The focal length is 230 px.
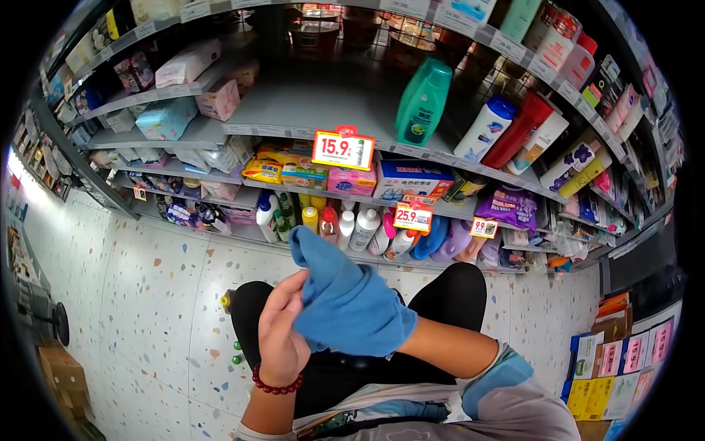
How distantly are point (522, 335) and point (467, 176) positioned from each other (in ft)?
3.57

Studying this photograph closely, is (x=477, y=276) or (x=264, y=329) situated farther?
(x=477, y=276)

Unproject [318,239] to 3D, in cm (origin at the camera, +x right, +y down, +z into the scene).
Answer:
(-3.5, 2.4, 25.2)

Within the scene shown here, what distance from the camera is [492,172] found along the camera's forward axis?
39.5cm

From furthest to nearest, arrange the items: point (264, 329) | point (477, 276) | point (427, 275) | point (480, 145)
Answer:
point (427, 275) → point (477, 276) → point (480, 145) → point (264, 329)

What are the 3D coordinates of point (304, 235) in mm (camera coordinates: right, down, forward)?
(-50, 19, 250)

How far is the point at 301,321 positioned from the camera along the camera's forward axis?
0.22 meters

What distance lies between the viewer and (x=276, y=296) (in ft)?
0.80

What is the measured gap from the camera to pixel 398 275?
0.96 m

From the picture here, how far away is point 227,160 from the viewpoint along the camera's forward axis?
47.5 centimetres

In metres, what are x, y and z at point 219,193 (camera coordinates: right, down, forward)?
(-0.399, -0.078, 0.614)

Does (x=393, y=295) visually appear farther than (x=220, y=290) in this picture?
No

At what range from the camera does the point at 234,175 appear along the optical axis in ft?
1.72

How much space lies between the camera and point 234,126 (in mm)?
360

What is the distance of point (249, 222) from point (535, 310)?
164.8cm

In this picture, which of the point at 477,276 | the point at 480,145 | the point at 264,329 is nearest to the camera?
the point at 264,329

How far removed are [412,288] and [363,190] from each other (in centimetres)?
59.0

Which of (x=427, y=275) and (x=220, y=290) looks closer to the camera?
(x=220, y=290)

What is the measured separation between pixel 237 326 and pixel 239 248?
602 mm

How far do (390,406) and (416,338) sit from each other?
0.23 metres

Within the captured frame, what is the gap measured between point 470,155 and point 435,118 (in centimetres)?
11.4

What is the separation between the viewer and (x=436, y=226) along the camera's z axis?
29.04 inches

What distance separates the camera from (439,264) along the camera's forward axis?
2.891 ft
